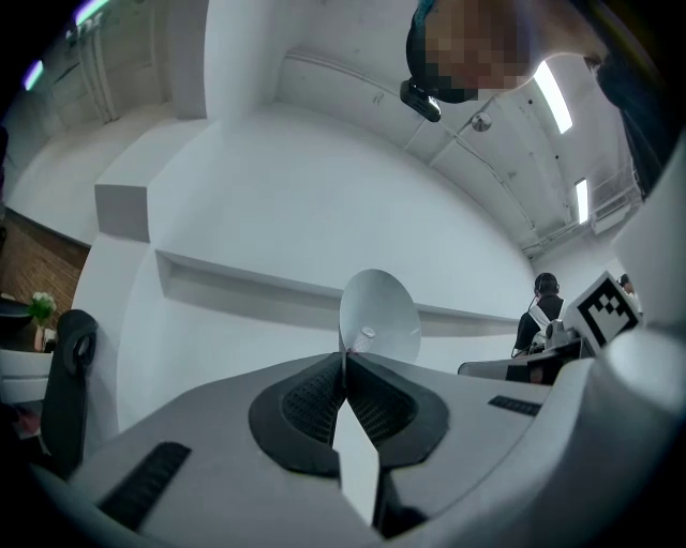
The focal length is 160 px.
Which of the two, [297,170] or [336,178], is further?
[336,178]

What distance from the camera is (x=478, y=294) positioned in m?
1.013

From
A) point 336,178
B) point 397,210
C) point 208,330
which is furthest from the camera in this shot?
point 397,210

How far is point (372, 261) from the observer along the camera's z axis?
72.7 cm

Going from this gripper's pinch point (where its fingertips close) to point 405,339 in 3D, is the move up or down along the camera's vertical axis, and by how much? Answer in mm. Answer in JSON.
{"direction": "down", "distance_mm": 43}

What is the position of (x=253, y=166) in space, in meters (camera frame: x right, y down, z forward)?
(-0.457, -0.549, 0.669)

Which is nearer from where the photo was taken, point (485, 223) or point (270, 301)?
point (270, 301)

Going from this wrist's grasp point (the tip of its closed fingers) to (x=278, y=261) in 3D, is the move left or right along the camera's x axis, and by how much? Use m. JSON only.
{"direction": "left", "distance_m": 0.248}

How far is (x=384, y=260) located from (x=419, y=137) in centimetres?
150.4

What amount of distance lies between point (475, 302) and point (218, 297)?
4.990 ft

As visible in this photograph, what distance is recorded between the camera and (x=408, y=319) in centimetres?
23.1

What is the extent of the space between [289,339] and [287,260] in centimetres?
33.1

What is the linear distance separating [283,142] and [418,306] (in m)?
1.258

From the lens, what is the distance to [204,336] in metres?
0.505

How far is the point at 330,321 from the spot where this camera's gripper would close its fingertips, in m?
0.640

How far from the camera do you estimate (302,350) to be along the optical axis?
637mm

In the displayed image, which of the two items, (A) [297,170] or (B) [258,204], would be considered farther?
(A) [297,170]

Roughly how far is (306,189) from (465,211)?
1.723m

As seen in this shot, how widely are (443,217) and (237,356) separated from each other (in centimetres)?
160.0

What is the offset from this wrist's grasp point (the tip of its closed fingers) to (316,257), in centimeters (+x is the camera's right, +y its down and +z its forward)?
(-11.5, -12.0, 52.1)

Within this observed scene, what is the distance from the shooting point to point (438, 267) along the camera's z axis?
0.910 meters

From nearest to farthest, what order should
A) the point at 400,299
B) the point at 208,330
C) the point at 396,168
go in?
the point at 400,299, the point at 208,330, the point at 396,168

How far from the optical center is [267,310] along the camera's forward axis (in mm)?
640

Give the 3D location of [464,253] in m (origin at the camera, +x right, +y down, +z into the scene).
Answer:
(0.967, -0.170, 1.116)

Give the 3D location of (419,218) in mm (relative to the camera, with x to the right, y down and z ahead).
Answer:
(514, -377, 1008)

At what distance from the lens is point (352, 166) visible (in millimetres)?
944

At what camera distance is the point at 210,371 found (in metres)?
0.469
